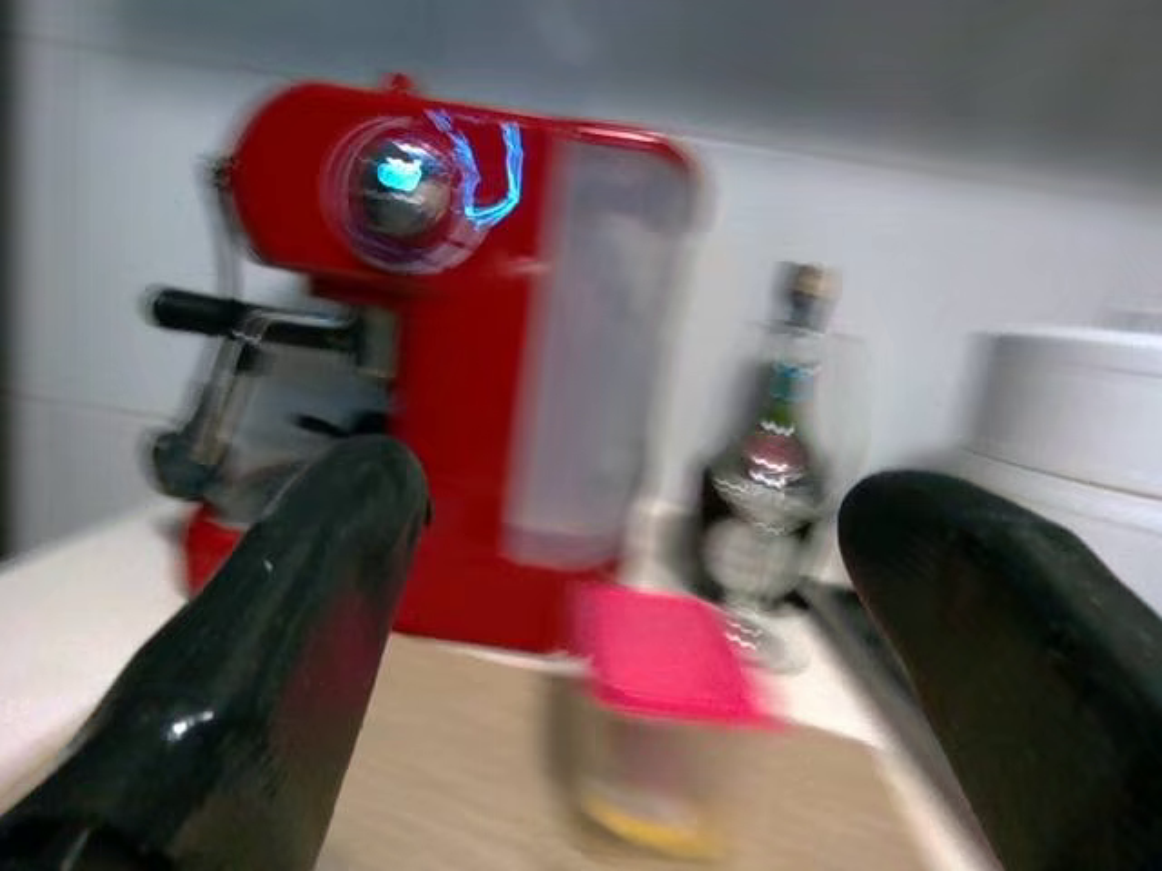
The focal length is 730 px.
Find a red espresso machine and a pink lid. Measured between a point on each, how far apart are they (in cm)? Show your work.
Red espresso machine: at (494, 249), depth ≈ 36.6 cm
Pink lid: at (663, 661), depth ≈ 26.8 cm
Difference in the image plane ≈ 19.0 cm
Depth difference = 36.6 - 26.8 = 9.8 cm
Distance = sqrt(difference in the image plane^2 + depth difference^2) = sqrt(19.0^2 + 9.8^2) = 21.4 cm
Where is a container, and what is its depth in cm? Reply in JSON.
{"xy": [667, 712], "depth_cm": 24.0}
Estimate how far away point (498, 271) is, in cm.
36.8
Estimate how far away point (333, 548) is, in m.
0.07
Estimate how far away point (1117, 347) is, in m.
0.37
